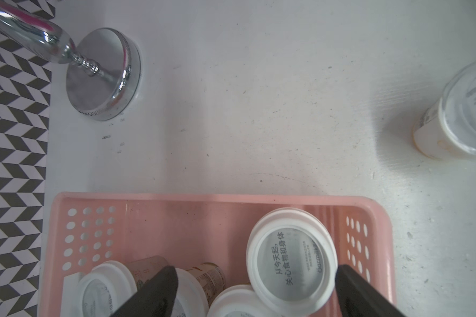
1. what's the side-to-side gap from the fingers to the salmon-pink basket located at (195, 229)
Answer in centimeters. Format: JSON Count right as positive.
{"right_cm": -7.0}
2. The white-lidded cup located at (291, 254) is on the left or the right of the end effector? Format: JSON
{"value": "right"}
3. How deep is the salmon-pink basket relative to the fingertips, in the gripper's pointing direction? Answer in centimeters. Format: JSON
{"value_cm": 12.0}
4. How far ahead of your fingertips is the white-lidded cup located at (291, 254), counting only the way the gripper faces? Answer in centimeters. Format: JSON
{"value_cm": 3.2}
